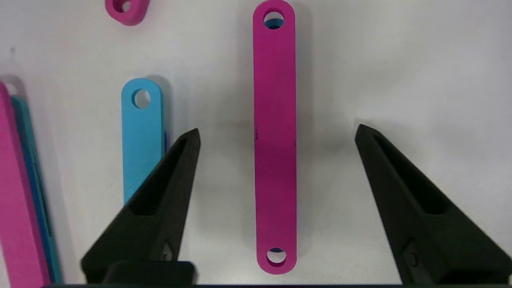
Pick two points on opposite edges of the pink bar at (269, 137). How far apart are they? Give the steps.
True size ≈ 2.0 cm
Endpoints: (254, 137), (296, 137)
Size in pixels = 296 - 254 = 42 px
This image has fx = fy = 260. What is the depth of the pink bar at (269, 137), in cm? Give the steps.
Distance from the camera = focal length × true size / size in pixels = 260 × 2.0 / 42 = 12.4 cm
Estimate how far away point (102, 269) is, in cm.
6.6
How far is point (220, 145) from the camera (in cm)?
13.5
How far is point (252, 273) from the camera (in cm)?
13.7
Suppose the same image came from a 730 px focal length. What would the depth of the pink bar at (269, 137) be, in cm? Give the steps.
Distance from the camera = focal length × true size / size in pixels = 730 × 2.0 / 42 = 34.8 cm
